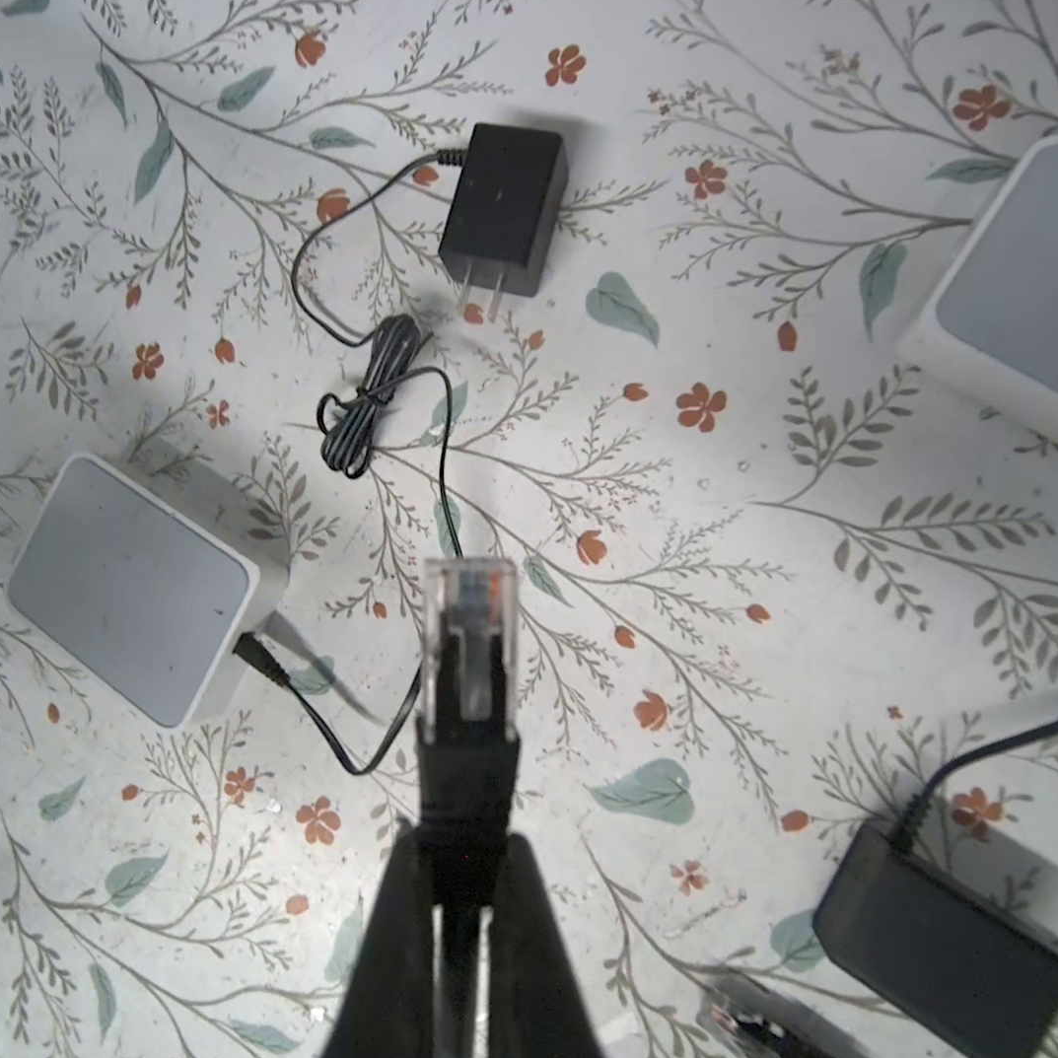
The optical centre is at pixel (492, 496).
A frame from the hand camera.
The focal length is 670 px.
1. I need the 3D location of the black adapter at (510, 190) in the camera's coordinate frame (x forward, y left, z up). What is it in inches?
(9.4, -0.6, 4.0)
